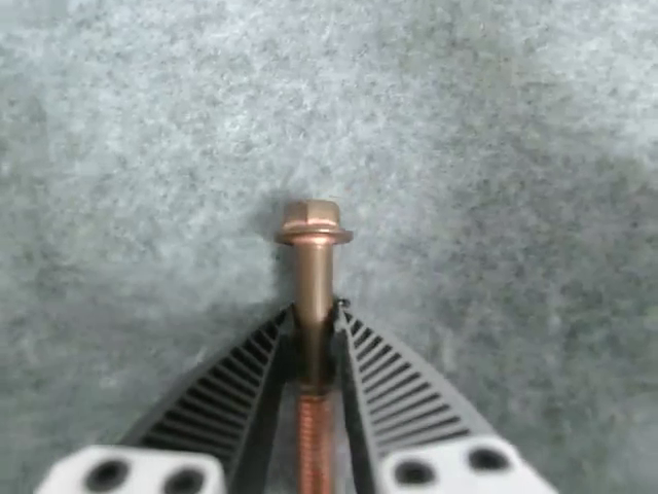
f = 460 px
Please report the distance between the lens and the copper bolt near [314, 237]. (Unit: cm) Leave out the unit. 11.7
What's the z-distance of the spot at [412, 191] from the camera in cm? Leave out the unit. 12.4
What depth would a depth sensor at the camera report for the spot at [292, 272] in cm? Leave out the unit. 12.0
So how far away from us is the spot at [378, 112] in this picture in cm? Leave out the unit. 12.8
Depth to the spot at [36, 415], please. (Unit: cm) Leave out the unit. 11.2
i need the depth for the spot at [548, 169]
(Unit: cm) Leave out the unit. 12.4
